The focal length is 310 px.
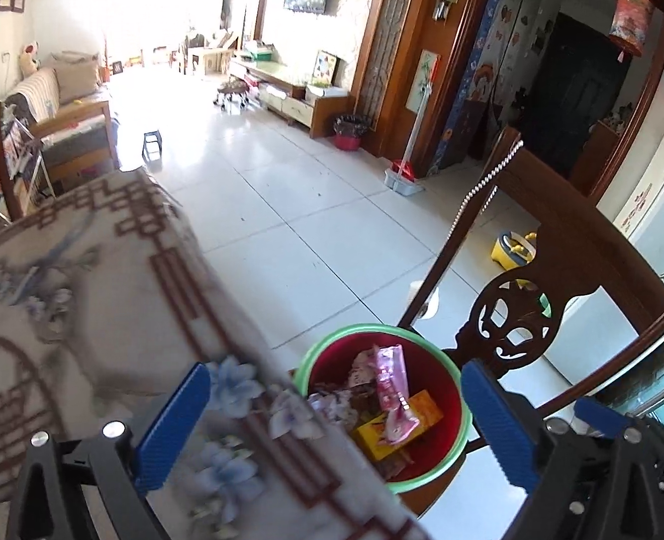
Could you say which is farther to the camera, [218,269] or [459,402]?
[218,269]

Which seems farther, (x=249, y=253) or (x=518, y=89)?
(x=518, y=89)

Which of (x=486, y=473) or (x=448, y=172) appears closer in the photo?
(x=486, y=473)

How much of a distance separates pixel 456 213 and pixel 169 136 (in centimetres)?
236.9

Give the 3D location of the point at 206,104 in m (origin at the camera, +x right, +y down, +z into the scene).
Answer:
(-1.345, -1.771, 2.771)

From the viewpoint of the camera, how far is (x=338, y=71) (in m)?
2.38

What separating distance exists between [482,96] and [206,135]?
7.640ft

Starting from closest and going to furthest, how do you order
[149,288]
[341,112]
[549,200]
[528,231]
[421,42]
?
[149,288]
[549,200]
[421,42]
[528,231]
[341,112]

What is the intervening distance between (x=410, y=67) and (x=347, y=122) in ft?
2.18

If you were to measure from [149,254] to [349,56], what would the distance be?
8.565 feet

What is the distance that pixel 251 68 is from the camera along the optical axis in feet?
8.98

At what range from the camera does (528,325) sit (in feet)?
1.48

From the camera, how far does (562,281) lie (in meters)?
0.39

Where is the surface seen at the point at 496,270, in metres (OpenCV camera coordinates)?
(0.995, 0.001, 1.691)

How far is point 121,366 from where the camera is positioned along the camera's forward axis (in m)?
0.26

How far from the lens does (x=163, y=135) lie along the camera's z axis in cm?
219.7

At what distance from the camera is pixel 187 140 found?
2172 mm

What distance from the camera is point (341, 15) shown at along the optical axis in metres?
2.04

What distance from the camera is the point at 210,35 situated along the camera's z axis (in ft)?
11.05

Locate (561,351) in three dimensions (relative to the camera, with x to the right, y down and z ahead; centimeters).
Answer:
(116.2, 40.8, 121.4)

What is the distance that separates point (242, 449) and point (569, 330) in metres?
1.55

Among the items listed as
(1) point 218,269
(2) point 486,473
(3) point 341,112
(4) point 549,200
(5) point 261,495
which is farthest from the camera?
(3) point 341,112

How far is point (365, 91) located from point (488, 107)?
3.832ft
